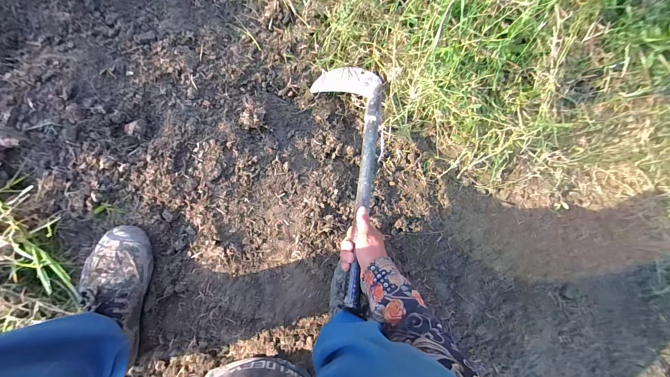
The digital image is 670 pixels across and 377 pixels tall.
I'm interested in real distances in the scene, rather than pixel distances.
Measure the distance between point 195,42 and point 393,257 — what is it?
0.598 m

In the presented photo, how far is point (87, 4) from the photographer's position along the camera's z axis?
1.730 feet

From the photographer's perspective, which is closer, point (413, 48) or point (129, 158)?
point (129, 158)

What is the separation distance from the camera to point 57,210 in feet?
1.476

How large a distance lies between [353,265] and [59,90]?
55.6cm

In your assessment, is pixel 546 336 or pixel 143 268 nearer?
pixel 143 268

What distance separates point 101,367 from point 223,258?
20.4 centimetres

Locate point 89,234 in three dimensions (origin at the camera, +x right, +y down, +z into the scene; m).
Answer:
(-0.408, 0.076, 0.471)

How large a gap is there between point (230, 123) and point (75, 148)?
24.2 cm

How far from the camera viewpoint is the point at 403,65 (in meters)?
0.596

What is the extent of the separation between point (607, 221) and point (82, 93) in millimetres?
1165

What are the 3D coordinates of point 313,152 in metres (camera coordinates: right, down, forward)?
(-0.046, -0.076, 0.604)

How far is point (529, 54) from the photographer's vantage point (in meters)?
0.500

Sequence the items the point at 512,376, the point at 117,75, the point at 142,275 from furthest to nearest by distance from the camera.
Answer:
the point at 512,376, the point at 117,75, the point at 142,275

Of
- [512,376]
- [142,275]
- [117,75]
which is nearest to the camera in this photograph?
[142,275]

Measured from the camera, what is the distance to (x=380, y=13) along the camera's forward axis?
56.6cm

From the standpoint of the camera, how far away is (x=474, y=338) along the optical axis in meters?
0.576

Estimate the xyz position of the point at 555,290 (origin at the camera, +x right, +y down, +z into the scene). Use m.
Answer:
(0.519, 0.239, 0.670)

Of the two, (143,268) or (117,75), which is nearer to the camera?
(143,268)

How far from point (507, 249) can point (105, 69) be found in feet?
2.949

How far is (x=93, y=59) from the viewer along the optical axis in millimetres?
503

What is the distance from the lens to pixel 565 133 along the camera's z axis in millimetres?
639

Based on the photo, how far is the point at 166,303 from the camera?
49.1 centimetres
